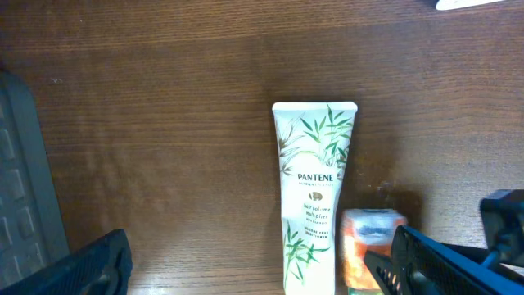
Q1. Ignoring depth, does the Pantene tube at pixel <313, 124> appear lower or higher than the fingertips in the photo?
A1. higher

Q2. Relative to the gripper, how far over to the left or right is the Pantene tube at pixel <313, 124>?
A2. 4.6 cm right

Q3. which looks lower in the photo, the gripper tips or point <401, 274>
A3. point <401, 274>

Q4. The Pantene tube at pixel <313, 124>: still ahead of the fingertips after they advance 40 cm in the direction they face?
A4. no

